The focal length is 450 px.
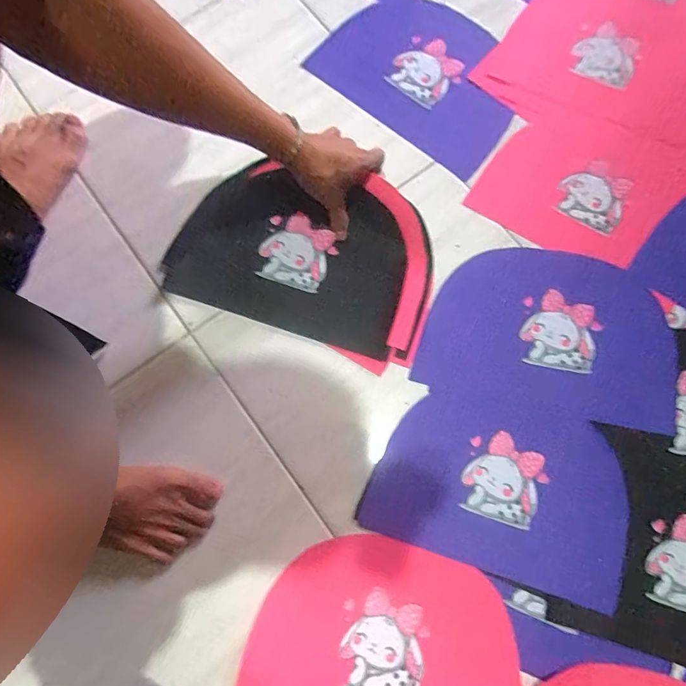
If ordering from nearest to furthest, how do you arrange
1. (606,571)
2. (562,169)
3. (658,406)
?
(606,571)
(658,406)
(562,169)

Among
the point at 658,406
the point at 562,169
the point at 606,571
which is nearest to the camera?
the point at 606,571

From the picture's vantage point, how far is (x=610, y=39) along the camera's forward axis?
2.085 feet

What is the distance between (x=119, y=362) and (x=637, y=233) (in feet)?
2.187

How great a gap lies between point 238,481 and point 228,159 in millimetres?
403

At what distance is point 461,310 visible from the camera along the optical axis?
0.552m

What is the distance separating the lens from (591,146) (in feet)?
1.958

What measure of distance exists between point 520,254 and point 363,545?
0.401m

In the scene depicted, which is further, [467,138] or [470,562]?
[467,138]

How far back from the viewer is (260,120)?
44.9cm

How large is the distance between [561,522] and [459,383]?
0.192 m

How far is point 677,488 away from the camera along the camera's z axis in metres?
0.464

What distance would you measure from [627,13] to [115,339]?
83.0 cm

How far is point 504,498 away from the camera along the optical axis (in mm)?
480

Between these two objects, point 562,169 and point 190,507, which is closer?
point 190,507

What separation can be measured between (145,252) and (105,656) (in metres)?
0.494

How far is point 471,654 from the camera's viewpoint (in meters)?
0.432

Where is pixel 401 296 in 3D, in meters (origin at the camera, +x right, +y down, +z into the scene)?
(0.074, -0.054, 0.553)

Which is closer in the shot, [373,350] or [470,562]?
[470,562]

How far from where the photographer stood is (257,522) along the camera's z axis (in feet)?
1.653

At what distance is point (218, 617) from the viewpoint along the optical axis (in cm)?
46.8

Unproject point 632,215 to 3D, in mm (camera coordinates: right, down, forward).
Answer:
(368, -159, 555)

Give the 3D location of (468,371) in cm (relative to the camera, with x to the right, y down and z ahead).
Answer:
(15.2, 3.6, 52.8)
